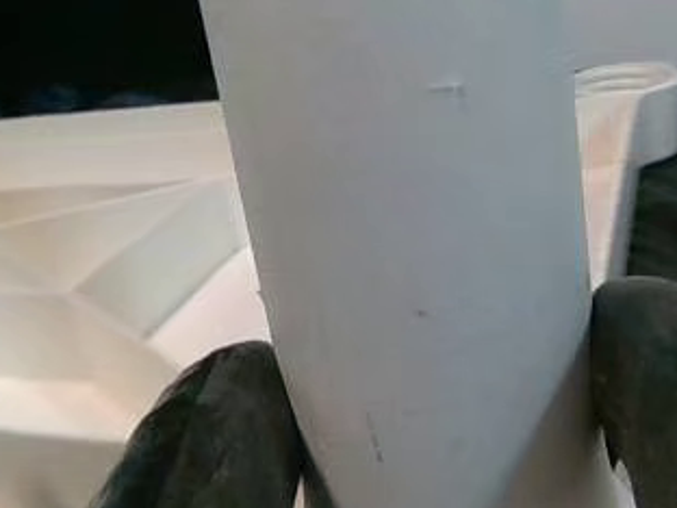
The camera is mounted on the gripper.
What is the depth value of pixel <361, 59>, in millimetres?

74 millimetres.

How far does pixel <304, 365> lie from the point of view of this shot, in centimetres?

8.7 centimetres.

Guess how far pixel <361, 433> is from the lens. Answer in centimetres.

8.6 centimetres.

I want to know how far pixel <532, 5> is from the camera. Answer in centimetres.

7.5 centimetres.

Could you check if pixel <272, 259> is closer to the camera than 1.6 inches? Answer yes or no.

No.

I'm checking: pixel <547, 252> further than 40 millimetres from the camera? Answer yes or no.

Yes.

